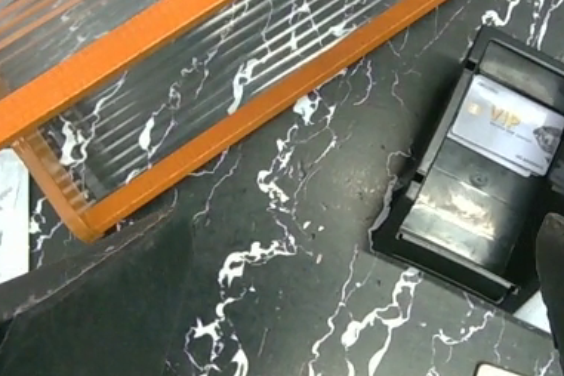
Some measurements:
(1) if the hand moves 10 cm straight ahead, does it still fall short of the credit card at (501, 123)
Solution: yep
